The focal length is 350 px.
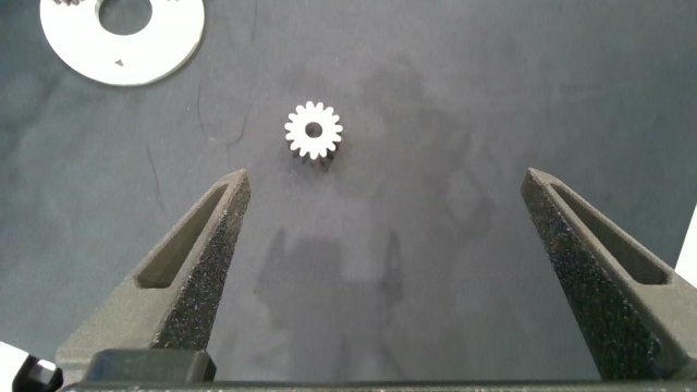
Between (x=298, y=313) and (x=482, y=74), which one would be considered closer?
(x=298, y=313)

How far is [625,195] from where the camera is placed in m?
0.362

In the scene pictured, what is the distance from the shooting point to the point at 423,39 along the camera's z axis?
1.167 feet

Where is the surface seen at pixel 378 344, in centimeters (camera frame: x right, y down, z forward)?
(2.3, 13.5, 32.1)

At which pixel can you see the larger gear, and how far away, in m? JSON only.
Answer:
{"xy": [314, 130], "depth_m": 0.319}

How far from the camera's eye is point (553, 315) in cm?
34.2

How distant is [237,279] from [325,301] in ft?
0.263

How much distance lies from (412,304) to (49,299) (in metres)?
0.314

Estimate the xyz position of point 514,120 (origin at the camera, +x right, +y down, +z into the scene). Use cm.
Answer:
(16.3, -7.7, 35.7)

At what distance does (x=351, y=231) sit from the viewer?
32.9cm

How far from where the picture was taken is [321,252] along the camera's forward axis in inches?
12.78

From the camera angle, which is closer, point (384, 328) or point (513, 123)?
point (384, 328)

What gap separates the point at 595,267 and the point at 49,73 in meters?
0.424

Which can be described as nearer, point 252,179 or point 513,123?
point 252,179

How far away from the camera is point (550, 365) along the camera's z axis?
1.104 ft

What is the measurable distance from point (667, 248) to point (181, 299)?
18.15 inches

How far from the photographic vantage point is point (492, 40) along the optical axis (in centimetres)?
36.4

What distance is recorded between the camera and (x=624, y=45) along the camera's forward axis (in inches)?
14.99
